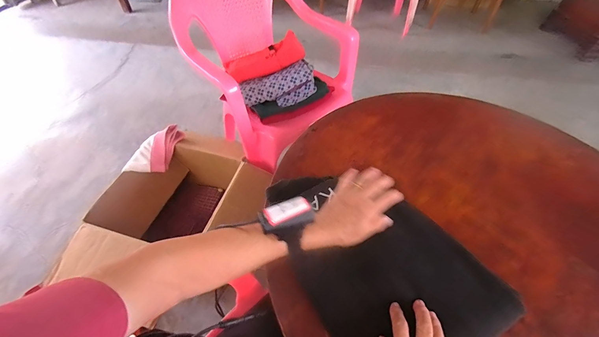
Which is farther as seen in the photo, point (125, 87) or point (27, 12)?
point (27, 12)

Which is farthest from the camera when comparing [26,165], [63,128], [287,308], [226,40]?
[63,128]

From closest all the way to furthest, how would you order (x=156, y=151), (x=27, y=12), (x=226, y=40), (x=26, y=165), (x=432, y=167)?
(x=432, y=167)
(x=156, y=151)
(x=226, y=40)
(x=26, y=165)
(x=27, y=12)

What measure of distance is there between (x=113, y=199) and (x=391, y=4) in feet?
8.083

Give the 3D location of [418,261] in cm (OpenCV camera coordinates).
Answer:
(18.5, 14.5, 42.9)

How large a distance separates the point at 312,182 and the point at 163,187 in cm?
55.9

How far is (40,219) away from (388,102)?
4.393 feet

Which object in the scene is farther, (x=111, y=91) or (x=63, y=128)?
(x=111, y=91)

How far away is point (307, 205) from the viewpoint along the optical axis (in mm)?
358

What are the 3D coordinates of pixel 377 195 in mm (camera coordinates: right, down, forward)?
(124, 42, 439)

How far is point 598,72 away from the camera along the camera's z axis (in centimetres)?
166.0

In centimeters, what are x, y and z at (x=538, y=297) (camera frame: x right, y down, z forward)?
(37.9, 20.5, 43.8)

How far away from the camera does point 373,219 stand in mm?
418

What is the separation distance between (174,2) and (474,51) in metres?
1.817

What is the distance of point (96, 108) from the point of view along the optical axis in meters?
1.448

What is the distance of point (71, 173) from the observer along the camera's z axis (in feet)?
3.922

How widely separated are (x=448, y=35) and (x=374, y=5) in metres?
0.695

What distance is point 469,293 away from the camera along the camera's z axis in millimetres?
389

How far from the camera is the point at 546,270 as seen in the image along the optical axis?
0.461m

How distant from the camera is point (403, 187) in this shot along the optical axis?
1.904ft

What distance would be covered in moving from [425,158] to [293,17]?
1.453 meters

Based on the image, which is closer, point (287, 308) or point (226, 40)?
point (287, 308)

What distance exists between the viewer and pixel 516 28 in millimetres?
2011
